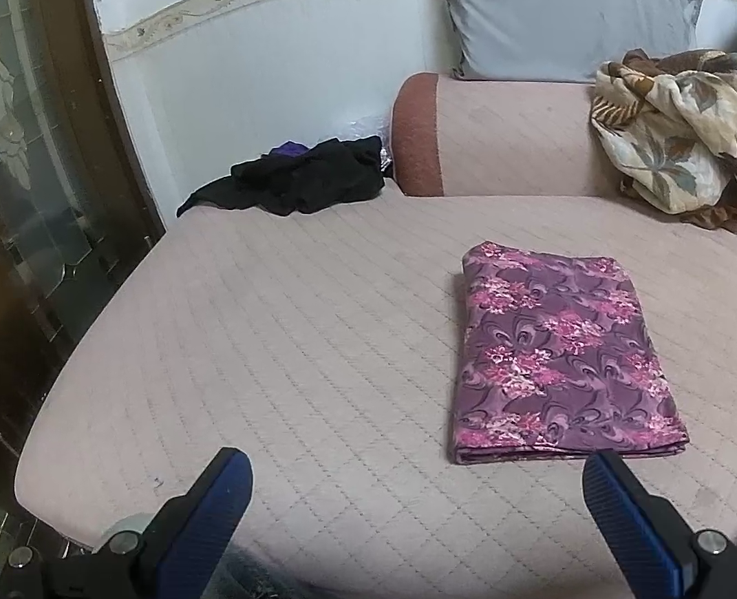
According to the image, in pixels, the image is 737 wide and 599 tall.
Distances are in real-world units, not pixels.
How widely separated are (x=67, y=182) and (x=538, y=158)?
3.768 feet

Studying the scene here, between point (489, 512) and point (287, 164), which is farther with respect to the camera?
point (287, 164)

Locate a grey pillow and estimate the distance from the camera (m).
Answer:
[565, 16], 0.714 m

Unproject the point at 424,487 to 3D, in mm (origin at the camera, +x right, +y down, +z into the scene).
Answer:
(48, 167, 351)

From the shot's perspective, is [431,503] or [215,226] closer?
[431,503]

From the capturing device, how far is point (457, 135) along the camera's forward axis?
2.602 ft

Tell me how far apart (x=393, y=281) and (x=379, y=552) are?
1.244 feet

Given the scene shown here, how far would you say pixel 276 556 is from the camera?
32.6 centimetres

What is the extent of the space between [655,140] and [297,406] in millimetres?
757

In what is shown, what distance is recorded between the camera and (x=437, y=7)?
2.814 feet

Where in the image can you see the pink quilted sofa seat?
(282, 350)

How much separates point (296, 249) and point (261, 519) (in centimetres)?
47.1

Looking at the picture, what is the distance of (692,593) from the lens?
0.150ft

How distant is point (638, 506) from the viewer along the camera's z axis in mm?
73

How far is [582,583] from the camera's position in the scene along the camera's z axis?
10.37 inches

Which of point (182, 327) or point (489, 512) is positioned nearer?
point (489, 512)

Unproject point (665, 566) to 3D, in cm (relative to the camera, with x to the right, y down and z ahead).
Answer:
(5.4, 5.0, 5.3)

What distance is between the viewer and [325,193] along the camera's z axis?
799 millimetres

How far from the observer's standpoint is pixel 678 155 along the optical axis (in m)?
0.590

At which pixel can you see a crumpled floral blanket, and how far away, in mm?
(716, 129), 504 mm
